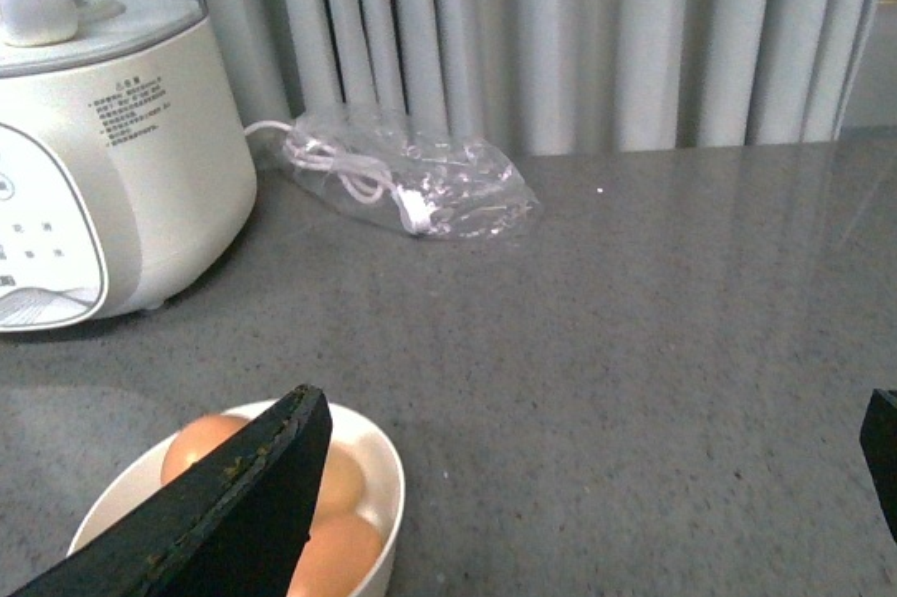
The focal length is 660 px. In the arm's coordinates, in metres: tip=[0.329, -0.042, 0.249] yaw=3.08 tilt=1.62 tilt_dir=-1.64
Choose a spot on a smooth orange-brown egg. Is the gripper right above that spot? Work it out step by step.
Smooth orange-brown egg: pixel (214, 429)
Spot straight below the gripper: below the image
Error right in the image ≈ -0.122 m
Error up in the image ≈ 0.094 m
Image right, in the arm's axes = (cos(yaw), sin(yaw)) = (cos(3.08), sin(3.08)) = (-0.998, 0.062)
Image up, in the arm's axes = (-sin(yaw), cos(yaw)) = (-0.062, -0.998)
Move = error right · image right + error up · image up = -0.122 · (-0.998, 0.062) + 0.094 · (-0.062, -0.998) = (0.116, -0.101) m
New position = tip + move = (0.329, -0.042) + (0.116, -0.101) = (0.445, -0.143) m
Length of the move = √(0.116² + (-0.101)²) = 0.154 m
Lined up (within 0.02 m)? 0.154 ≥ 0.02, so no
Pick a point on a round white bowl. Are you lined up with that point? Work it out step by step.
Round white bowl: pixel (364, 440)
Spot straight below the gripper: below the image
Error right in the image ≈ -0.086 m
Error up in the image ≈ 0.135 m
Image right, in the arm's axes = (cos(yaw), sin(yaw)) = (cos(3.08), sin(3.08)) = (-0.998, 0.062)
Image up, in the arm's axes = (-sin(yaw), cos(yaw)) = (-0.062, -0.998)
Move = error right · image right + error up · image up = -0.086 · (-0.998, 0.062) + 0.135 · (-0.062, -0.998) = (0.077, -0.140) m
New position = tip + move = (0.329, -0.042) + (0.077, -0.140) = (0.406, -0.182) m
Length of the move = √(0.077² + (-0.140)²) = 0.160 m
Lined up (within 0.02 m)? 0.160 ≥ 0.02, so no
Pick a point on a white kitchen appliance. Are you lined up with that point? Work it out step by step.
White kitchen appliance: pixel (128, 176)
Spot straight below the gripper: below the image
Error right in the image ≈ -0.242 m
Error up in the image ≈ 0.276 m
Image right, in the arm's axes = (cos(yaw), sin(yaw)) = (cos(3.08), sin(3.08)) = (-0.998, 0.062)
Image up, in the arm's axes = (-sin(yaw), cos(yaw)) = (-0.062, -0.998)
Move = error right · image right + error up · image up = -0.242 · (-0.998, 0.062) + 0.276 · (-0.062, -0.998) = (0.224, -0.290) m
New position = tip + move = (0.329, -0.042) + (0.224, -0.290) = (0.553, -0.332) m
Length of the move = √(0.224² + (-0.290)²) = 0.366 m
Lined up (within 0.02 m)? 0.366 ≥ 0.02, so no
